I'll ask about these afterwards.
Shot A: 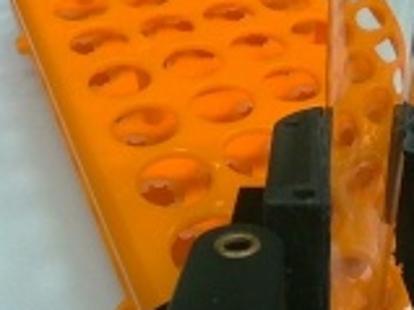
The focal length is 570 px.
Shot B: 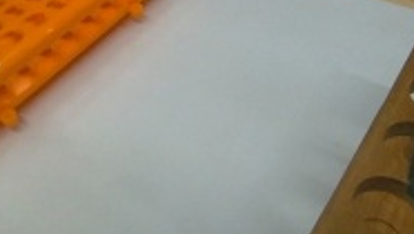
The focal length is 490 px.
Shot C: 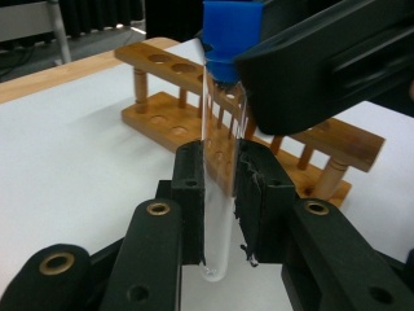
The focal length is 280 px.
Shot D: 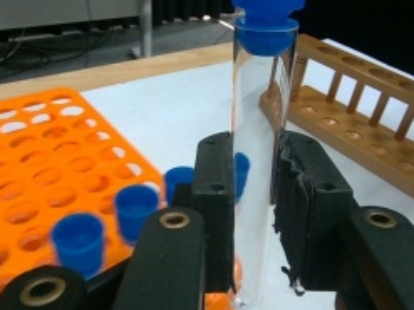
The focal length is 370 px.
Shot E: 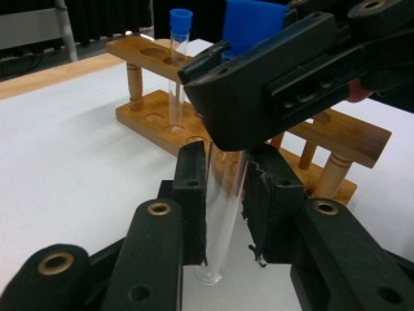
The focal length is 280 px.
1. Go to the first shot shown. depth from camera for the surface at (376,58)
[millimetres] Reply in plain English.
The surface at (376,58) appears at a camera distance of 71 mm.
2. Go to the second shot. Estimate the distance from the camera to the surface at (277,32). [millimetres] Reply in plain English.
The surface at (277,32) appears at a camera distance of 371 mm.
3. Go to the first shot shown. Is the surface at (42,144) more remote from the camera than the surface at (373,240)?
yes
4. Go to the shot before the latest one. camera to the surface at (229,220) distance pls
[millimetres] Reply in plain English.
The distance from the camera to the surface at (229,220) is 79 mm.
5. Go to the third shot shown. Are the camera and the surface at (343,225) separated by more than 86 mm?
no
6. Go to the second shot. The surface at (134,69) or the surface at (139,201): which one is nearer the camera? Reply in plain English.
Weighing the surface at (134,69) against the surface at (139,201) for camera distance, the nearer is the surface at (139,201).
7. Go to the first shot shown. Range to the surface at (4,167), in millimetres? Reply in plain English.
As far as I can tell, the surface at (4,167) is 218 mm from the camera.
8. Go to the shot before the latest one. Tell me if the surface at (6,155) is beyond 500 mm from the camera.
no
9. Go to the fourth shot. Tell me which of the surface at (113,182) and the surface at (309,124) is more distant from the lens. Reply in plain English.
Depth comparison of the surface at (113,182) and the surface at (309,124): the farther is the surface at (309,124).
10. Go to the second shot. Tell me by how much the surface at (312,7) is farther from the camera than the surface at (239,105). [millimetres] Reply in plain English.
Relative to the camera, the surface at (312,7) is deeper than the surface at (239,105) by 67 mm.
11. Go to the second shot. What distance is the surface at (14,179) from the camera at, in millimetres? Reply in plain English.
Seen from the camera, the surface at (14,179) lies at a depth of 285 mm.
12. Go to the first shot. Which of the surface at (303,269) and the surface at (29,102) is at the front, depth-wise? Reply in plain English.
Of the surface at (303,269) and the surface at (29,102), nearest the camera position is the surface at (303,269).
